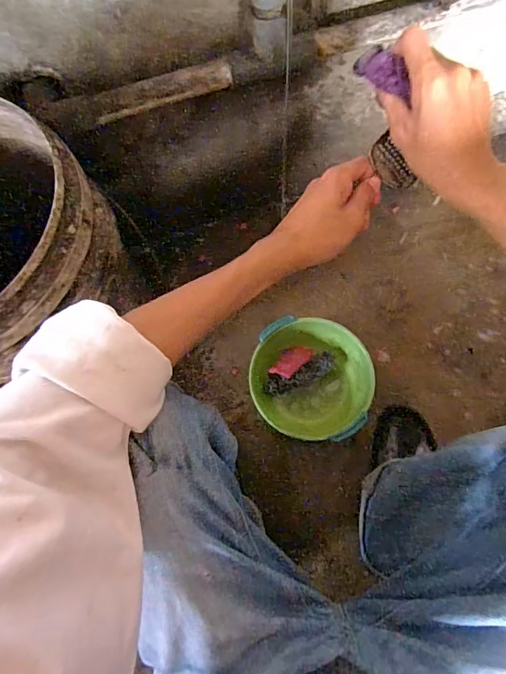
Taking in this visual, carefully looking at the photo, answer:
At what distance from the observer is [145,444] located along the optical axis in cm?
30.0

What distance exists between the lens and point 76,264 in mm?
451

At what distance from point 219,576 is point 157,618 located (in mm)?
57

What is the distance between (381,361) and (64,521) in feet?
2.246

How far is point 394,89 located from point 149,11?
30.5cm

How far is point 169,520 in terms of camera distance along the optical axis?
30.7 cm

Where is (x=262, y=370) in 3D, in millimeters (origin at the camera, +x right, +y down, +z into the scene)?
(17, 58, 733)

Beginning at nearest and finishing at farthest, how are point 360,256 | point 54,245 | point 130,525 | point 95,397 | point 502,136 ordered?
point 95,397, point 130,525, point 54,245, point 360,256, point 502,136

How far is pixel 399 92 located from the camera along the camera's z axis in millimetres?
382

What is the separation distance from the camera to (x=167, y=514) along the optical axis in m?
0.305

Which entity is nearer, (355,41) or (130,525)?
(130,525)

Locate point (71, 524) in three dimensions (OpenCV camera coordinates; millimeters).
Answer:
(-102, 105, 237)

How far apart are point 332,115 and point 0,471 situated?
2.356 ft

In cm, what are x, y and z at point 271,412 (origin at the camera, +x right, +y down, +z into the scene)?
(3.2, 13.2, 73.7)

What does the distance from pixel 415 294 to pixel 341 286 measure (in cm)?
14.5

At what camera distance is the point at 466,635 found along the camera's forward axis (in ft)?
1.151

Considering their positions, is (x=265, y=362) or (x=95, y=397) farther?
(x=265, y=362)

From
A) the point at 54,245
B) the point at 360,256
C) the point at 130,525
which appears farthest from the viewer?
the point at 360,256

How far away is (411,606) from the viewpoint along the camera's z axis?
1.246 feet

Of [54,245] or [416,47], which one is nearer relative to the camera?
[416,47]

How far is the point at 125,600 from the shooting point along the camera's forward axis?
26.4 centimetres

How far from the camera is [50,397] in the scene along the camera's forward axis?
0.820 ft

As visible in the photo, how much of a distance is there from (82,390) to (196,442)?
0.354 feet
